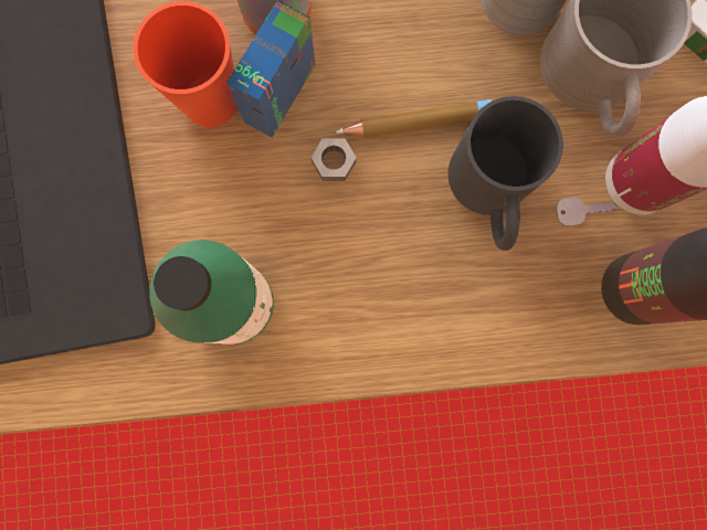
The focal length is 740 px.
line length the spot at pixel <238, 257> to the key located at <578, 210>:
300 mm.
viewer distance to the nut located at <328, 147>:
604 mm.
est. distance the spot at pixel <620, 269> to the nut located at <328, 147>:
251 mm.
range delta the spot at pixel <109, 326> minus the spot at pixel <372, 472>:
-735 mm.
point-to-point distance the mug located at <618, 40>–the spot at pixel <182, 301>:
443 mm.
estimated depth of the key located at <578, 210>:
612 mm.
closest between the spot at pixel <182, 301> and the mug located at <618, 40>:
The spot at pixel <182, 301>.
